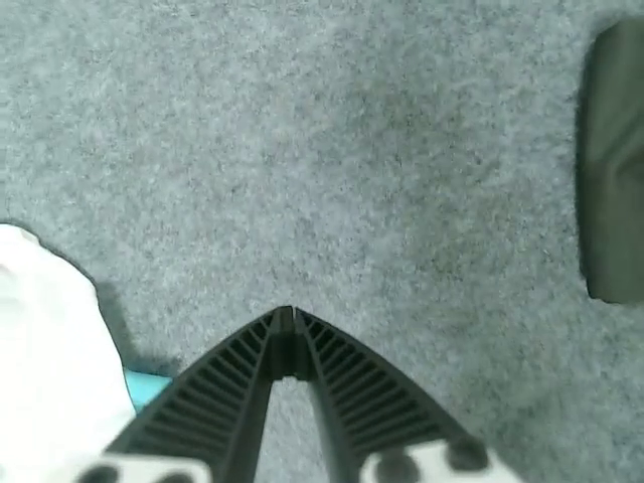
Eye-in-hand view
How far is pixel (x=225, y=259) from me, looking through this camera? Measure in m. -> 0.292 m
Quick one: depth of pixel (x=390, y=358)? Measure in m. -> 0.278 m
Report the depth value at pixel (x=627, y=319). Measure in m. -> 0.263 m
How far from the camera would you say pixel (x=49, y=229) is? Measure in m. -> 0.306 m
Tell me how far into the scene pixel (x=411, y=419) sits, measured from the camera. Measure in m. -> 0.087 m
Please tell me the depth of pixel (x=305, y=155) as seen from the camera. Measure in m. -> 0.288 m
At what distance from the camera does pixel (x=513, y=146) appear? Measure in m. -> 0.273 m
